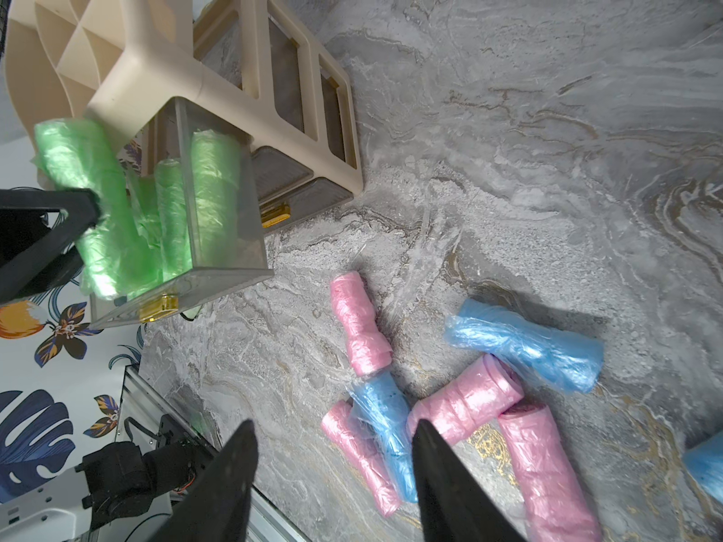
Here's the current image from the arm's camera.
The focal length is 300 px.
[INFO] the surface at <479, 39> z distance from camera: 313 mm
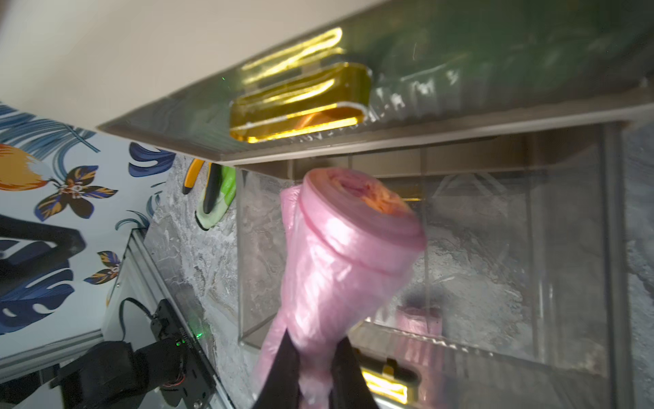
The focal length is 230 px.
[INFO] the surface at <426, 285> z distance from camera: 228 mm
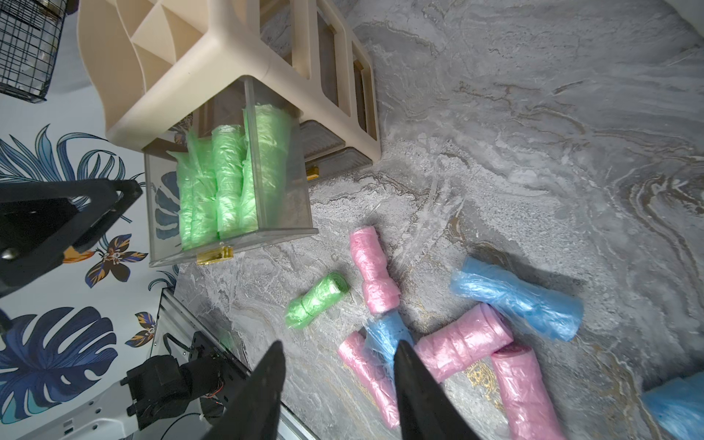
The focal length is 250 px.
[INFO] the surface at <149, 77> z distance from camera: 217 mm
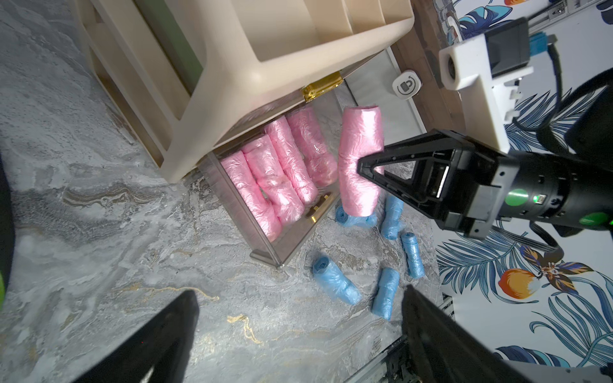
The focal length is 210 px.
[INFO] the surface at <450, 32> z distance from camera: 438 mm
